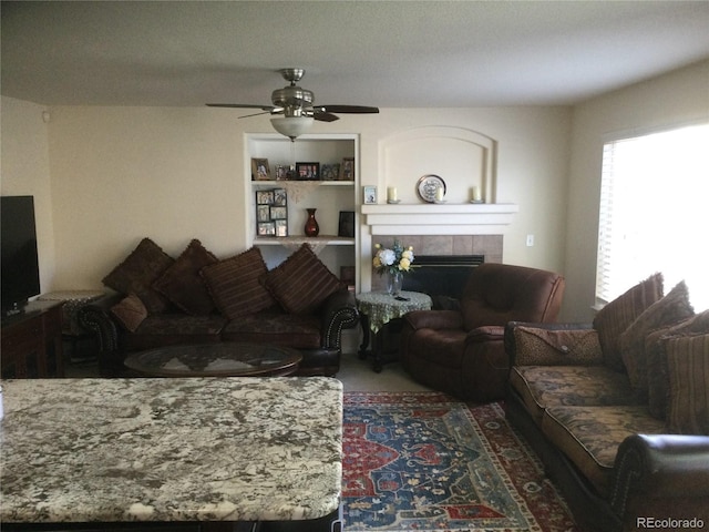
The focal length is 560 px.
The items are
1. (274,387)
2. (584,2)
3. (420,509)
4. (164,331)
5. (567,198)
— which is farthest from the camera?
(567,198)

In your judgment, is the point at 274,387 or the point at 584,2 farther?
the point at 584,2

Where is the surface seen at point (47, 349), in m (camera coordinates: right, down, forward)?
(-2.34, 0.64, 4.29)

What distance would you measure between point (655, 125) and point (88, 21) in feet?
11.7

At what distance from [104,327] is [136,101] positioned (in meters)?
1.97

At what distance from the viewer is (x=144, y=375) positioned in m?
3.47

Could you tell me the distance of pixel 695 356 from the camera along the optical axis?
252 centimetres

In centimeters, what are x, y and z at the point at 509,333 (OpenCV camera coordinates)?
(103, 45, 375)

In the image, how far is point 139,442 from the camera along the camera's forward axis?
1.40 metres

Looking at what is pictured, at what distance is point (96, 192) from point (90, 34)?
2.94m

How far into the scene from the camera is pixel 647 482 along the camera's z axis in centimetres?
214

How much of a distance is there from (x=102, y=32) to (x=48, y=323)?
2519 millimetres

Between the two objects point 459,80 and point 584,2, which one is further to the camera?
point 459,80

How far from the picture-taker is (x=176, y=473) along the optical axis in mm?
1257

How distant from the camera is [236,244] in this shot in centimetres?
546

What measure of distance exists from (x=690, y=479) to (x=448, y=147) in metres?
3.90

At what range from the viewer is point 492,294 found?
15.7ft

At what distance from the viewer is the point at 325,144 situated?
18.8 ft

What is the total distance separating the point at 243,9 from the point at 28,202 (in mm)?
2956

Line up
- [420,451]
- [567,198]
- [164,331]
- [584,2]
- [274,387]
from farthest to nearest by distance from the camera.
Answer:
1. [567,198]
2. [164,331]
3. [420,451]
4. [584,2]
5. [274,387]

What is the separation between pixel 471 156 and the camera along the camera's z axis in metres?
5.51

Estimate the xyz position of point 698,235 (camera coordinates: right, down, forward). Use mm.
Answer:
(2155, -191, 3525)
